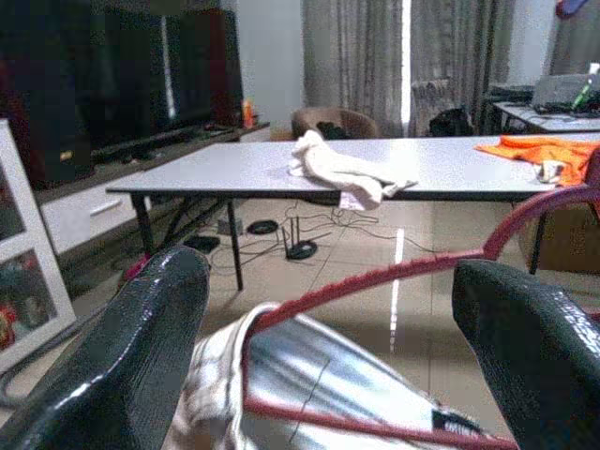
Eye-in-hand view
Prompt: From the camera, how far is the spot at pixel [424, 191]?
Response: 80.5 cm.

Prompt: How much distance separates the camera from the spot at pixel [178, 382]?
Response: 8.1 cm.

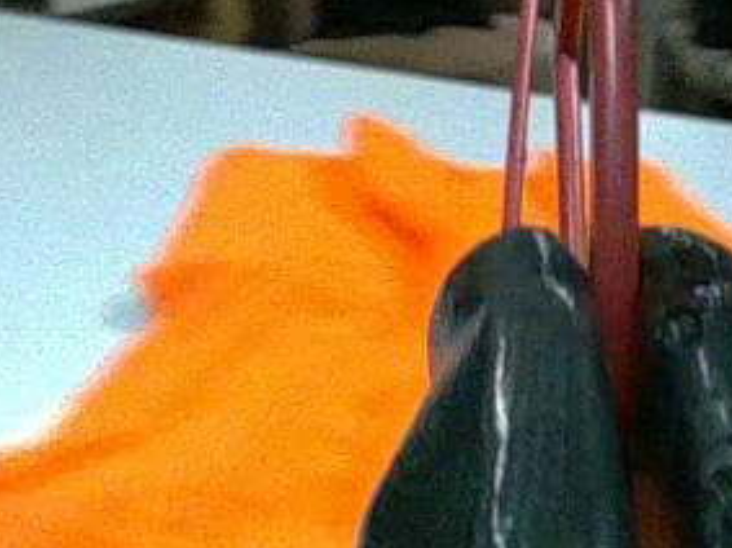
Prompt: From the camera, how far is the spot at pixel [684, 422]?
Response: 6.8 cm.

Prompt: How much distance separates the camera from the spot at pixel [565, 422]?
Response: 6.6 cm.

